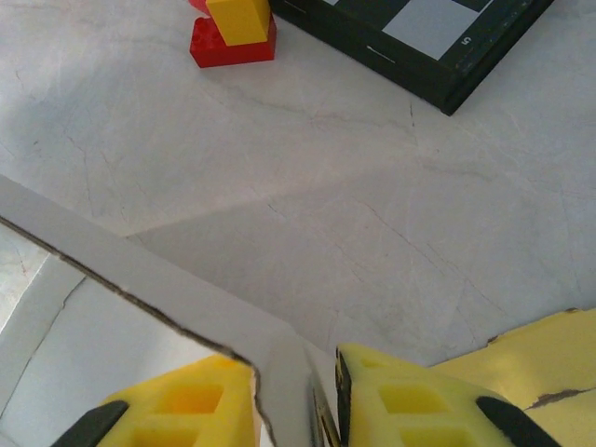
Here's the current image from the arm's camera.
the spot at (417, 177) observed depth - 23.3 cm
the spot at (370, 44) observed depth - 24.0 cm
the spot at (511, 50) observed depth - 24.5 cm
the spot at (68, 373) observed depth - 24.4 cm
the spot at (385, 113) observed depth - 25.1 cm
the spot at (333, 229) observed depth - 23.5 cm
